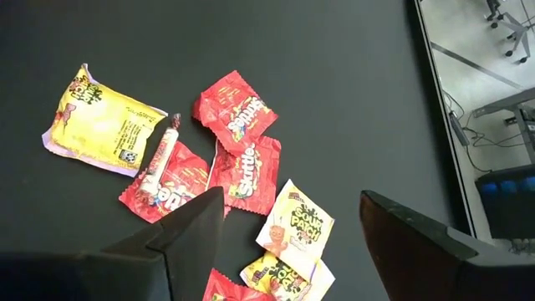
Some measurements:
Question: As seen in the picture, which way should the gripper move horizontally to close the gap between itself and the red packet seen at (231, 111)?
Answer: left

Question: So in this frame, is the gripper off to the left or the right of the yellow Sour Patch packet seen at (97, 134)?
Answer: right

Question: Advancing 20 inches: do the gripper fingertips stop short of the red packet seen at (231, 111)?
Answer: no

